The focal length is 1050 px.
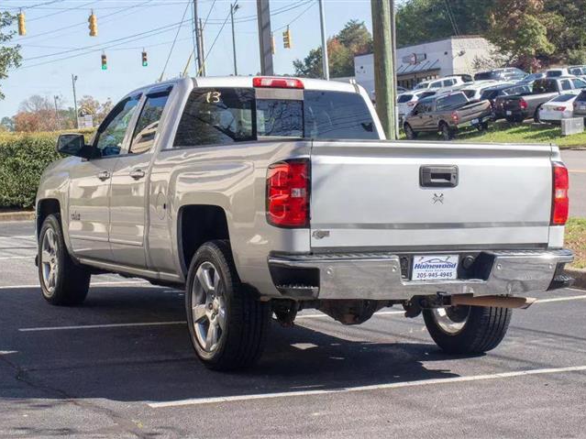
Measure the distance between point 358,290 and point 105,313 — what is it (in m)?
4.12

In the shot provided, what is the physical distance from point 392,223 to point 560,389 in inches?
61.6

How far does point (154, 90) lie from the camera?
890cm

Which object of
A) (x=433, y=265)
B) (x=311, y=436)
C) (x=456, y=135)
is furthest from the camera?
(x=456, y=135)

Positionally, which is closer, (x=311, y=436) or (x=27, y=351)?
(x=311, y=436)

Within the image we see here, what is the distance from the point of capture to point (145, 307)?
10.5m

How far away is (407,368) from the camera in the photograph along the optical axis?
756cm

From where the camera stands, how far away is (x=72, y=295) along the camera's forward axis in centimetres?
1022

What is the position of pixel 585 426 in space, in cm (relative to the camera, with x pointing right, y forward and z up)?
(165, 592, -117)

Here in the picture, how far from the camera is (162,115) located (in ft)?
28.0

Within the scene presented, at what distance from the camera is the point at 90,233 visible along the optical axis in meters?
9.37

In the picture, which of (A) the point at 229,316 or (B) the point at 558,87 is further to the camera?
(B) the point at 558,87

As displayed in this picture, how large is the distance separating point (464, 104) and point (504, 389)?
37506mm

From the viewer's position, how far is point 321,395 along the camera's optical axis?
666cm

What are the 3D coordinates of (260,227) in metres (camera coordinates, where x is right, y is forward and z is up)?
(-0.20, 6.66, -0.05)

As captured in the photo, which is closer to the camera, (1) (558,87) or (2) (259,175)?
(2) (259,175)

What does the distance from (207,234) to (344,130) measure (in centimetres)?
183

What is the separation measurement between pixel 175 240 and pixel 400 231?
187cm

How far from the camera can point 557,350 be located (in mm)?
8133

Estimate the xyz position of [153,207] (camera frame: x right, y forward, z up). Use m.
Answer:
(-1.08, 8.08, 0.09)

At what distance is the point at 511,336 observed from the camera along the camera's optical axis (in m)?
8.83

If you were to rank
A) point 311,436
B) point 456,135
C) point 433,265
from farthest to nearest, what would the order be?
point 456,135 → point 433,265 → point 311,436

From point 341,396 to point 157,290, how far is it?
552 centimetres
